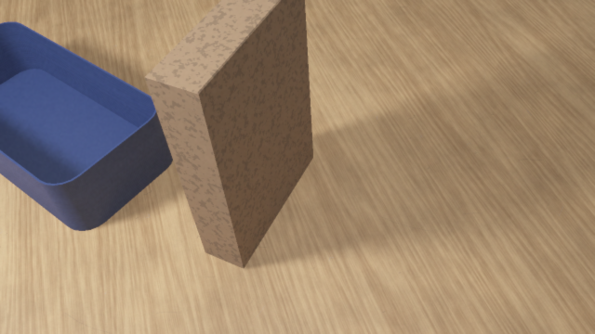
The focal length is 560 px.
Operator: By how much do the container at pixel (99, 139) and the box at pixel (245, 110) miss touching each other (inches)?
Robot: 3.3 inches
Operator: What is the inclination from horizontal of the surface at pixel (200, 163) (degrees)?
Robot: 90 deg
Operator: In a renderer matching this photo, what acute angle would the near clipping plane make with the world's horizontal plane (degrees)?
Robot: 41 deg
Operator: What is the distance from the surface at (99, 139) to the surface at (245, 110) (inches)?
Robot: 10.0 inches
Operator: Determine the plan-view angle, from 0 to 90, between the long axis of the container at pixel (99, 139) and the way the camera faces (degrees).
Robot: 48 deg
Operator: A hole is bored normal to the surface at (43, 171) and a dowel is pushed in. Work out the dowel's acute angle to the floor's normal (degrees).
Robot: 0 deg
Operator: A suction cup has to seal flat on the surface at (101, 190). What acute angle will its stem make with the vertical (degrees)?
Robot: 90 deg
